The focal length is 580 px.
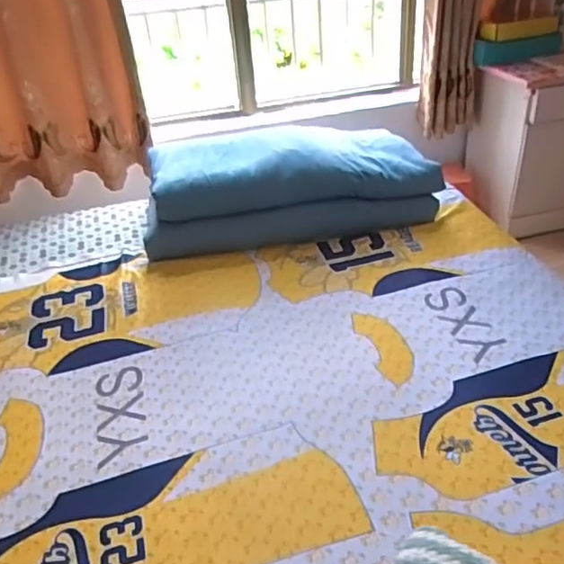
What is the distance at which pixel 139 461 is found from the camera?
40.81 inches

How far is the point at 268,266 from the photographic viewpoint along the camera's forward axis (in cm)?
156.4

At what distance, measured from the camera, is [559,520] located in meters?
0.867

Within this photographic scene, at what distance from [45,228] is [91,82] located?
0.714 m

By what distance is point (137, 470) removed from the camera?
1.020 m

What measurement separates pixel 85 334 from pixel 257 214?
57.5 cm

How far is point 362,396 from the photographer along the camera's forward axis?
3.716 feet

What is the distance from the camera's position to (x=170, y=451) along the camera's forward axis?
3.429 ft

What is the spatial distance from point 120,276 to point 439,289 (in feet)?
2.719

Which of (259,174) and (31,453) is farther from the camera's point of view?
(259,174)

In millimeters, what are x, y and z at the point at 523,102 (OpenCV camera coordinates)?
(1036, -773, 2504)

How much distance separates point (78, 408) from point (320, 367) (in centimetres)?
49.4

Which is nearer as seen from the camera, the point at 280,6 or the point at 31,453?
the point at 31,453

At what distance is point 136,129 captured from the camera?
2385mm

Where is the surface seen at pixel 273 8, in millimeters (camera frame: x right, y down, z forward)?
(-39, -1220, 2648)

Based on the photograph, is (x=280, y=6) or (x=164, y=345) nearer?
(x=164, y=345)

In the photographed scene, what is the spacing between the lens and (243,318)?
137.5 centimetres

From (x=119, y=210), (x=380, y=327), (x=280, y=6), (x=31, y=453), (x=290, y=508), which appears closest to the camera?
(x=290, y=508)

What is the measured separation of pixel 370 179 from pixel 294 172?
21.7cm

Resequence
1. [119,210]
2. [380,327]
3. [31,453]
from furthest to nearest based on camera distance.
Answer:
[119,210] > [380,327] > [31,453]

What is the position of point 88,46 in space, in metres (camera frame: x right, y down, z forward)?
(-0.715, -0.872, 2.214)

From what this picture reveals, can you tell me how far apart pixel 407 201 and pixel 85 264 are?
93.4 centimetres

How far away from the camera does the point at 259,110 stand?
2742 mm
